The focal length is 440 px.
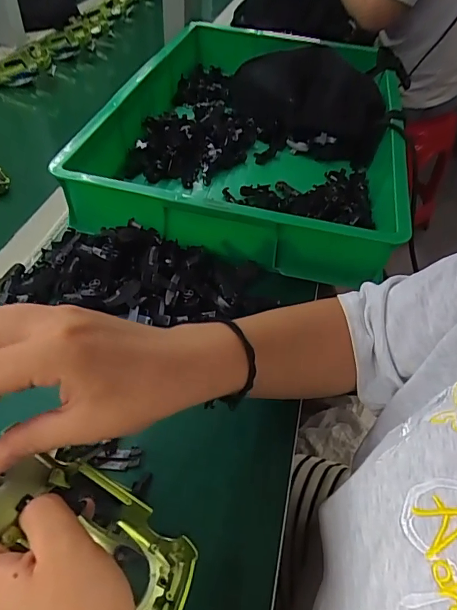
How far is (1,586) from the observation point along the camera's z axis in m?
0.179

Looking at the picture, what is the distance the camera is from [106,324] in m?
0.223

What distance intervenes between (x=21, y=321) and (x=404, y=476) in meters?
0.210

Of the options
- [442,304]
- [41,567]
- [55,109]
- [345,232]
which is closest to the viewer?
[41,567]

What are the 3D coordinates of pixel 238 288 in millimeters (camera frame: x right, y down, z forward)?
(11, -16, 445)

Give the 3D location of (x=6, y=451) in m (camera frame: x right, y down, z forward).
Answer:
(-0.111, 0.073, 0.218)

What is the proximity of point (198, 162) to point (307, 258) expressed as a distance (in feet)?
0.775

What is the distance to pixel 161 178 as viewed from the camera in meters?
0.577

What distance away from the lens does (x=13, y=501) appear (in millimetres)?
233

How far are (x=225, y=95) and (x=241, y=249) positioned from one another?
42.4 centimetres

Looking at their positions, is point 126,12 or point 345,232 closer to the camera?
point 345,232

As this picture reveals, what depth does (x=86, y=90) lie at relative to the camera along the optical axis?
36.01 inches

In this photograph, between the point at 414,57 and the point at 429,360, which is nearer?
the point at 429,360

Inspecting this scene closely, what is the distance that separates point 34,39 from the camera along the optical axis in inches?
34.78

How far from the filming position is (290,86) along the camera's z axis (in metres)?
0.652

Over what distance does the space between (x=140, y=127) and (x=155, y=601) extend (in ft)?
1.778

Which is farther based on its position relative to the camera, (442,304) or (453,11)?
(453,11)

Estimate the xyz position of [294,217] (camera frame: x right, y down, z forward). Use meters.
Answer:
(0.063, -0.083, 0.416)

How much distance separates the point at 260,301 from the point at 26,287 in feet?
0.745

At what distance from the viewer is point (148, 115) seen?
0.608 metres

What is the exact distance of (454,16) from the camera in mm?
1152

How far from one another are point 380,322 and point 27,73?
741 millimetres

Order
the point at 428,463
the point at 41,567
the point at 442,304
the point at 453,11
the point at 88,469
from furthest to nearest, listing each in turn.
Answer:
the point at 453,11 > the point at 442,304 > the point at 88,469 > the point at 428,463 > the point at 41,567
